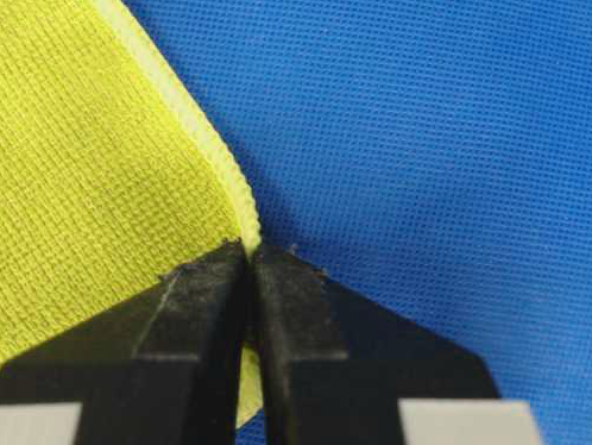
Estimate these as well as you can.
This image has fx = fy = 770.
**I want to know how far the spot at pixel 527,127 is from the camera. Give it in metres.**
0.164 m

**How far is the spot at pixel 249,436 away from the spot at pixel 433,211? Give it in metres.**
0.064 m

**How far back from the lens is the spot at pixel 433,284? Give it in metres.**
0.160 m

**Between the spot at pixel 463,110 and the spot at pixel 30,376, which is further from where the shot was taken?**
The spot at pixel 463,110

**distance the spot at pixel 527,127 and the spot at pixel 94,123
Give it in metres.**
0.093 m

